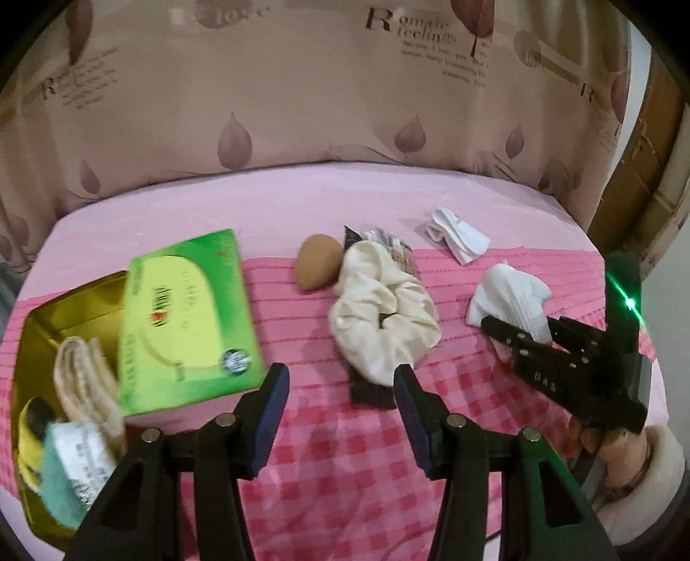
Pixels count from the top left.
**How far from the camera would you say the point at (271, 277) is?
Options: 0.34 metres | 0.17 metres | 0.24 metres**
0.24 metres

**How far from the camera would you say the point at (420, 301) is?
Options: 0.27 metres | 0.19 metres | 0.13 metres**
0.19 metres

**How far from the camera would you say the point at (387, 518) is?
Options: 0.08 metres | 0.13 metres**
0.13 metres

**How far from the camera would you say the point at (202, 269) is?
Options: 0.26 metres | 0.16 metres | 0.10 metres**
0.16 metres

**How far from the camera would you say the point at (130, 323) is?
Options: 0.13 metres | 0.07 metres**
0.13 metres

**How far from the camera would you say the point at (349, 202) is?
Options: 0.21 metres | 0.33 metres**
0.33 metres

**The point at (130, 323) from the point at (188, 456), distance?
Options: 0.12 metres | 0.24 metres**
0.12 metres

